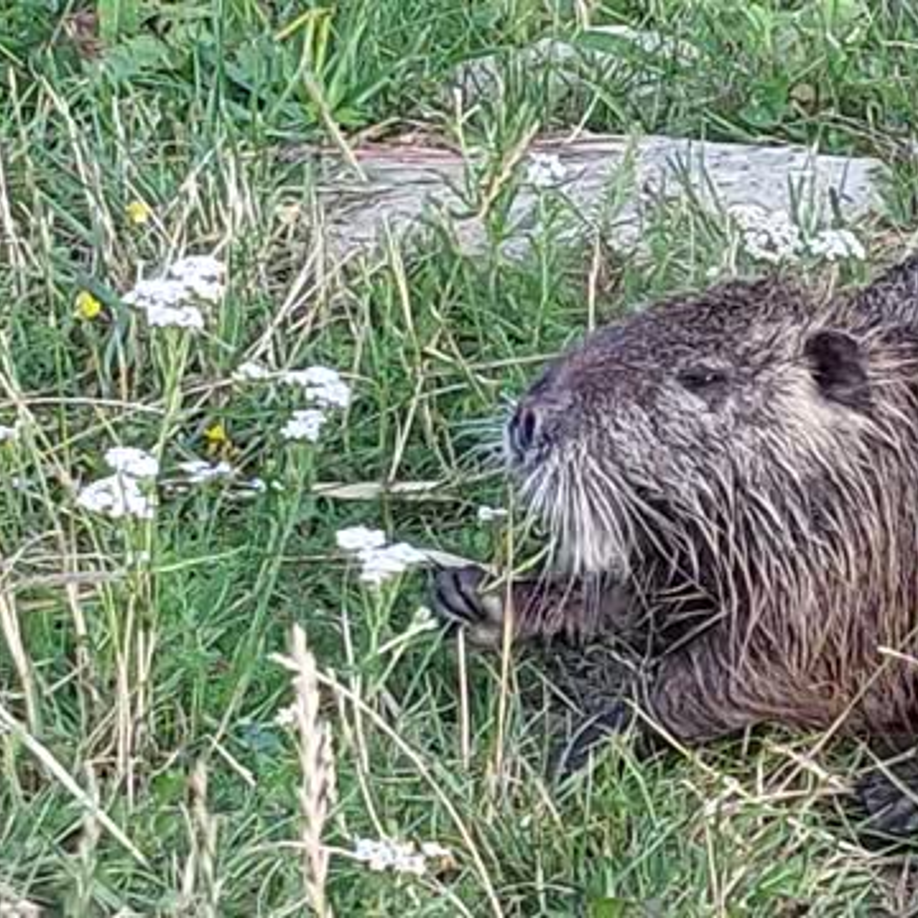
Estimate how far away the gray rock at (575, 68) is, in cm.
465.2
